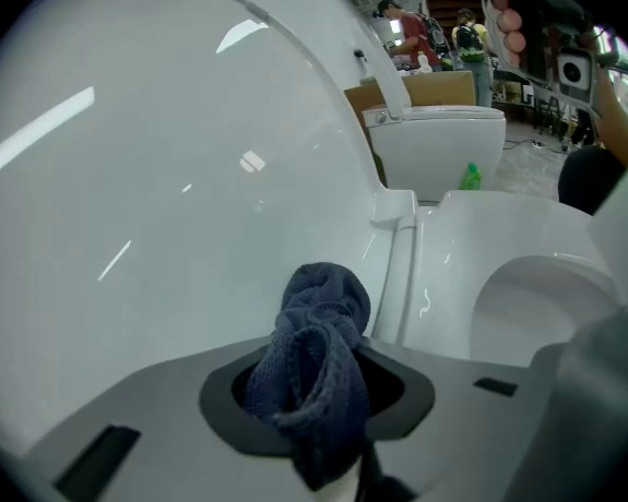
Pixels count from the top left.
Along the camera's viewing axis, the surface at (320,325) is 8.5 centimetres out.
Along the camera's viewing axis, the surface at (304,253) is 13.9 centimetres out.
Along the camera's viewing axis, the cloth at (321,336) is 8.0 centimetres out.
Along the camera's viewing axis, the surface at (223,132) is 8.8 centimetres out.
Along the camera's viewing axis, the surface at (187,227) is 7.5 centimetres out.
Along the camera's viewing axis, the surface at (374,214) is 23.8 centimetres out.
